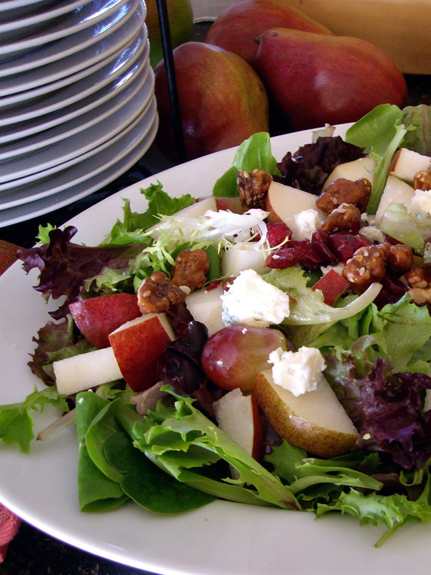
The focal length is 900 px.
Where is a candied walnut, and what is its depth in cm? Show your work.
Position in the image: (345, 194)
Edge pixels: (316, 201), (370, 188)
Apparent size = √((370 - 316)² + (201 - 188)²) = 56 px
Real size ≈ 2.6 cm
Depth = focal length · real size / apparent size = 900 · 2.6 / 56 = 41.8 cm
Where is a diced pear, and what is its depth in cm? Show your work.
Position in the image: (307, 417)
Edge pixels: (254, 386), (354, 445)
Apparent size = √((354 - 254)² + (445 - 386)²) = 116 px
Real size ≈ 4.3 cm
Depth = focal length · real size / apparent size = 900 · 4.3 / 116 = 33.4 cm
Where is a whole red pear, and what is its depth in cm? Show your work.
Position in the image: (326, 76)
Edge pixels: (254, 64), (406, 91)
Apparent size = √((406 - 254)² + (91 - 64)²) = 154 px
Real size ≈ 8.9 cm
Depth = focal length · real size / apparent size = 900 · 8.9 / 154 = 52.0 cm
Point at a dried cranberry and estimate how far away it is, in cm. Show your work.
Position in the image: (346, 244)
Edge pixels: (330, 245), (369, 242)
Apparent size = √((369 - 330)² + (245 - 242)²) = 39 px
Real size ≈ 1.7 cm
Depth = focal length · real size / apparent size = 900 · 1.7 / 39 = 39.2 cm
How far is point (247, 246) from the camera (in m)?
0.395
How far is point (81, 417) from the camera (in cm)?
34.4
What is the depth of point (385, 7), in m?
0.570
